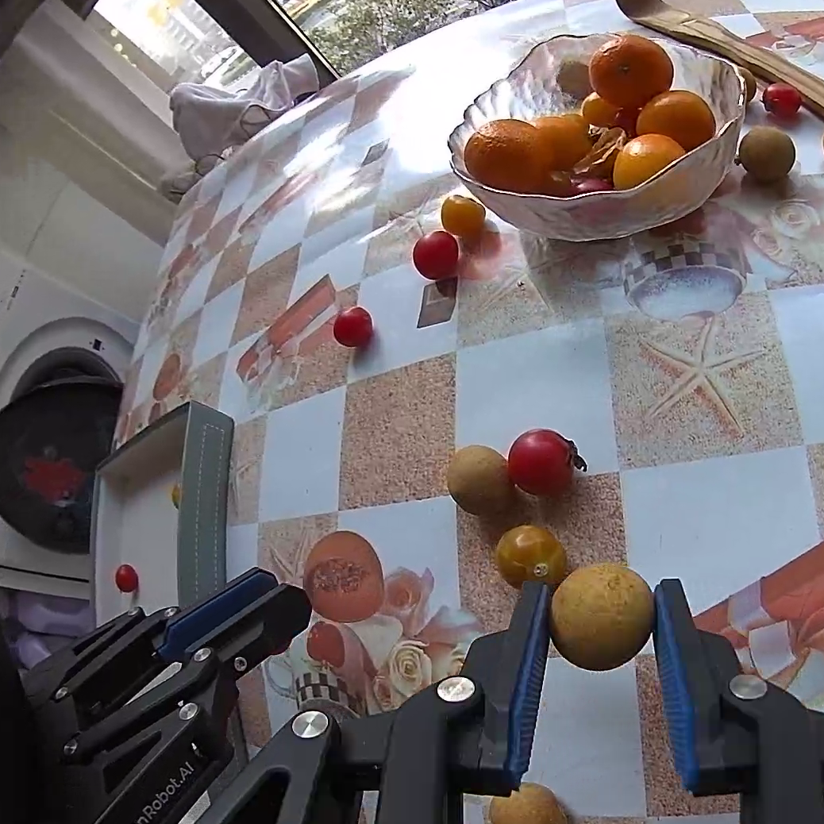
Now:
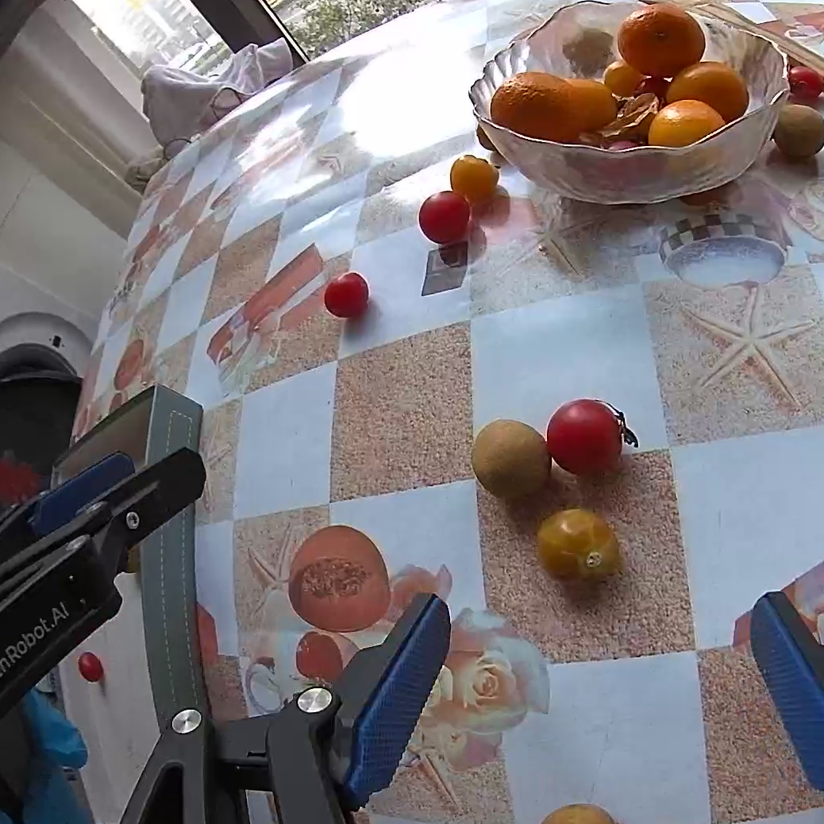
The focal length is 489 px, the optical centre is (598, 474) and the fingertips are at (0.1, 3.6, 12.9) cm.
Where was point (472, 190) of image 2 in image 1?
[461, 228]
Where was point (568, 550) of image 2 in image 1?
[518, 561]
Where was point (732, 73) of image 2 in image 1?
[698, 100]
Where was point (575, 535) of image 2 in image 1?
[524, 548]
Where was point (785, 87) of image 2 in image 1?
[739, 114]
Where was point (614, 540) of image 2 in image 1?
[562, 554]
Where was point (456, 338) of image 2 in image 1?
[444, 368]
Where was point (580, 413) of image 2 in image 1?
[535, 441]
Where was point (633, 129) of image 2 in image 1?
[600, 166]
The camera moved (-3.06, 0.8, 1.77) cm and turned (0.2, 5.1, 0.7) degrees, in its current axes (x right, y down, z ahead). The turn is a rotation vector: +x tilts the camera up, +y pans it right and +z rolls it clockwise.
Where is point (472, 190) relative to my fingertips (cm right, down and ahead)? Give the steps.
Match in image 1: (461, 228)
Lens distortion: noticeable, but triangulation still works here
Without the rotation = (461, 228) rotated by (-0.2, -5.1, -0.7) degrees = (410, 225)
Shift in x = 410 − 472 = -62 px
Pixels from centre = 410 − 598 = -188 px
Depth = (focal length × move right − pixels from centre × move ahead) ÷ shift = (489 × (-3.06) − (-188) × 1.77) ÷ (-62) = (-1496.34 − (-332.76)) ÷ (-62) = -1163.58 ÷ (-62) = 18.8 cm
Right of the camera ≈ -5.7 cm
Down from the camera ≈ -12.7 cm
From the fingertips = (right, down, depth) − fingertips = (-5.7, -12.7, 18.8) − (0.1, 3.6, 12.9) = (-5.8, -16.3, 5.9) cm
If I closed now, would that point be between the fingertips? no
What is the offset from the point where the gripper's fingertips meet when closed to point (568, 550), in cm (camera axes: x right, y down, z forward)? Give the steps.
Match in image 1: (518, 561)
Lens distortion: small
Without the rotation = (518, 561) rotated by (-0.2, -5.1, -0.7) degrees = (474, 566)
Shift in x = 474 − 568 = -94 px
Pixels from centre = 474 − 598 = -124 px
Depth = (focal length × move right − pixels from centre × move ahead) ÷ shift = (489 × (-3.06) − (-124) × 1.77) ÷ (-94) = (-1496.34 − (-219.48)) ÷ (-94) = -1276.86 ÷ (-94) = 13.6 cm
Right of the camera = (x − centre x) × depth ÷ focal length = (568 − 598) × 13.6 ÷ 489 = -0.8 cm
Down from the camera = (y − centre y) × depth ÷ focal length = (550 − 474) × 13.6 ÷ 489 = 2.1 cm
From the fingertips = (right, down, depth) − fingertips = (-0.8, 2.1, 13.6) − (0.1, 3.6, 12.9) = (-0.9, -1.5, 0.7) cm
If I closed now, would that point be between the fingertips? maybe
